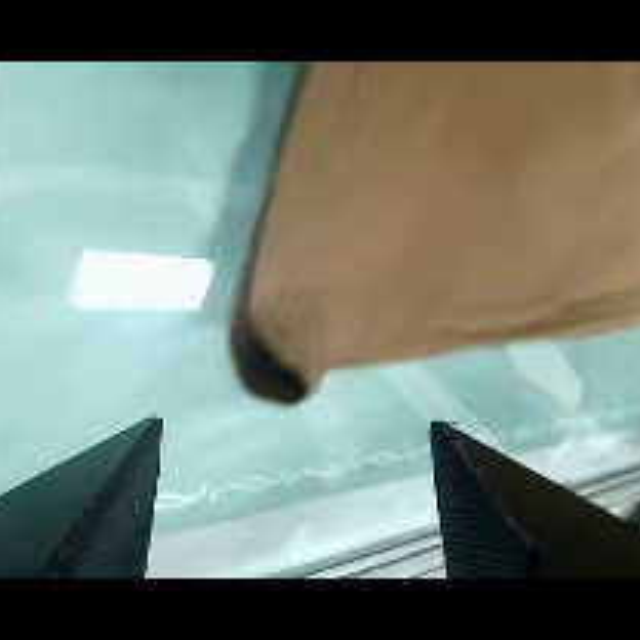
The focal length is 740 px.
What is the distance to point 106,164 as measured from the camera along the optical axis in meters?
0.159

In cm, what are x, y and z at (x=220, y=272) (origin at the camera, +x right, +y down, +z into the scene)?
(-2.7, -1.3, 19.7)

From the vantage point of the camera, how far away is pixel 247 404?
239mm

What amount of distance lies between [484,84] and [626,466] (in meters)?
0.410

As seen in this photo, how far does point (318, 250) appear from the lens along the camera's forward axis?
0.213 metres

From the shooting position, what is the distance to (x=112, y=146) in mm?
157

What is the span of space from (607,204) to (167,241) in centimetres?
19.0

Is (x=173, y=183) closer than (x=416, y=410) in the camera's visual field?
Yes

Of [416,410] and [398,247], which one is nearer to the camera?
[398,247]

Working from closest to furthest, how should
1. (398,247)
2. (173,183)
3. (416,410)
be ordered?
(173,183), (398,247), (416,410)

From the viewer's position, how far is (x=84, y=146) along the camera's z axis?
15.3 cm

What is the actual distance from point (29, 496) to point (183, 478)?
0.164 metres

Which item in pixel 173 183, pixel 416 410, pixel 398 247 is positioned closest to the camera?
pixel 173 183

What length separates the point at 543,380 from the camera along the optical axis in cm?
36.1

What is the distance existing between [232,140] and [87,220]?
3.8cm

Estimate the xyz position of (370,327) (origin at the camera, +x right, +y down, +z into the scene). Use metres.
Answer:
(0.017, 0.003, 0.252)

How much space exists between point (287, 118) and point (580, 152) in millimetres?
128

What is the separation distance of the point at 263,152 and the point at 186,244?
0.097 ft

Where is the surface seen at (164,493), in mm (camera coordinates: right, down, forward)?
(-52, 58, 244)

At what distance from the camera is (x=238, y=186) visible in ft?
0.599

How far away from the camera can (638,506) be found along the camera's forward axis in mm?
641

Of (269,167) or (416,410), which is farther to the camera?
(416,410)

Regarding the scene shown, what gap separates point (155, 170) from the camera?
16.7 cm
